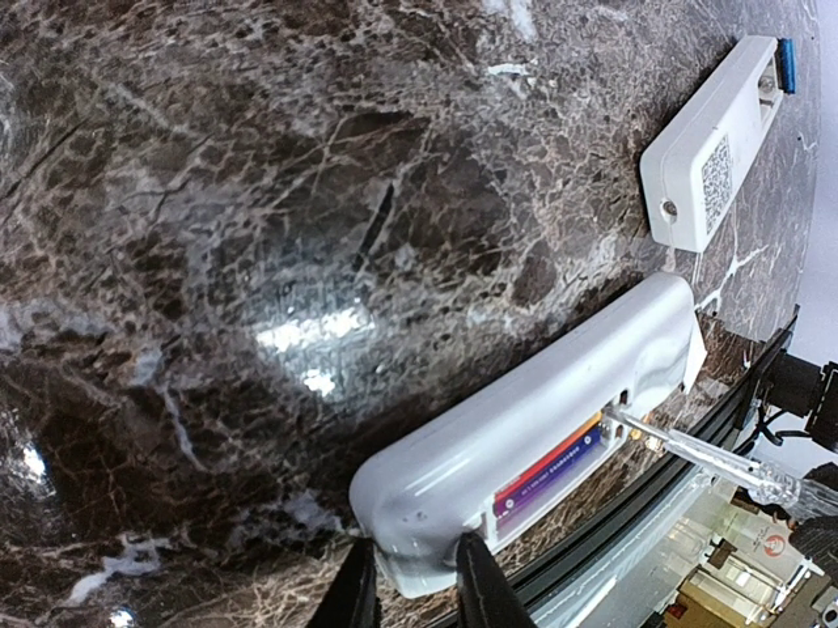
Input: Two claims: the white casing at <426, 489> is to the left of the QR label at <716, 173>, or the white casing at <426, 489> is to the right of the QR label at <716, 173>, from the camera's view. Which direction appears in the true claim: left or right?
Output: left
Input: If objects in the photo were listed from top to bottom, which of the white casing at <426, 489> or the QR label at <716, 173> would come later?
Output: the white casing
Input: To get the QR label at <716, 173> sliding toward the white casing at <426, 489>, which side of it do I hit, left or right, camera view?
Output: right
